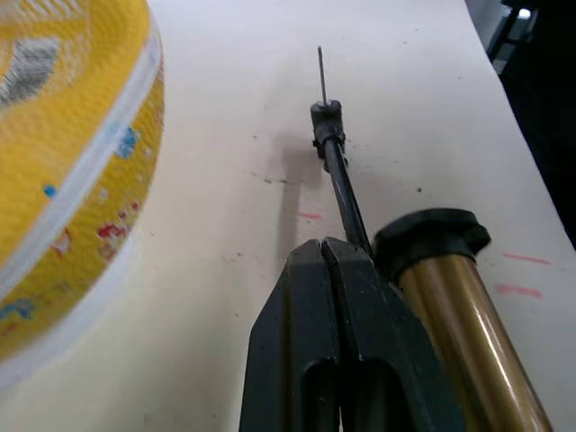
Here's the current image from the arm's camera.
[INFO] line length the surface at <101, 102> to the surface at <265, 166>: 11 cm
[INFO] distance camera to the surface at <283, 275>: 8 cm
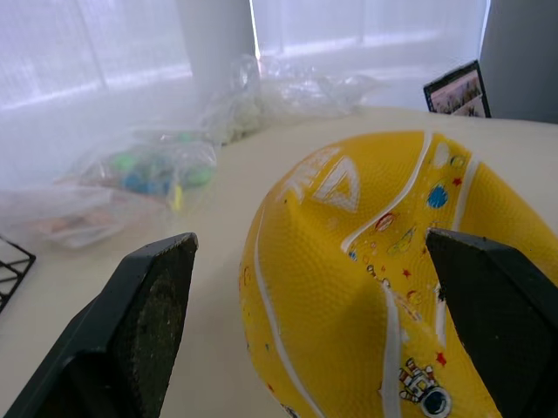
[INFO] line length the surface at <296, 392> to the surface at <532, 401>: 8 cm
[INFO] distance camera to the surface at <424, 176>: 18 cm
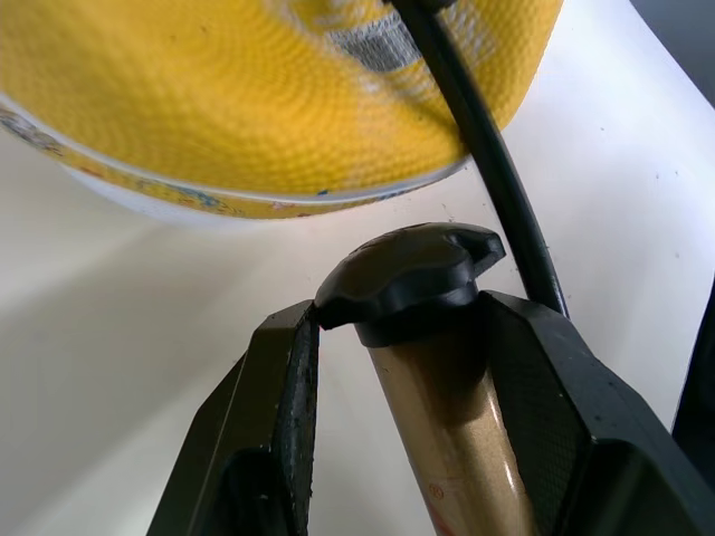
[INFO] line length the surface at <382, 306> to the surface at <431, 175>: 3 cm
[INFO] distance camera to the surface at <68, 327>: 11 cm
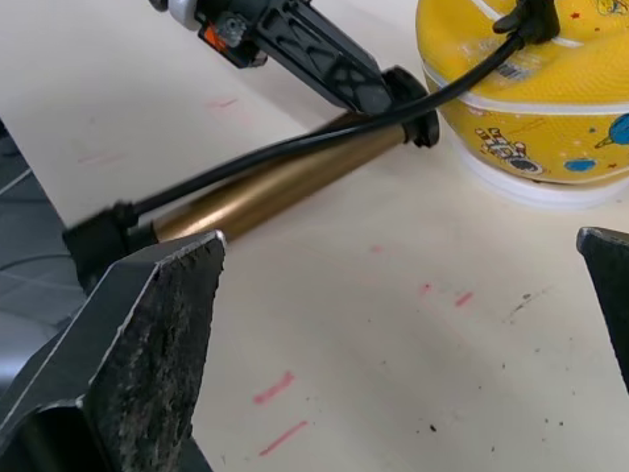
[INFO] line length the surface at <567, 216> to the surface at <447, 231>: 7 cm
[INFO] distance camera to the surface at <447, 231>: 27 cm
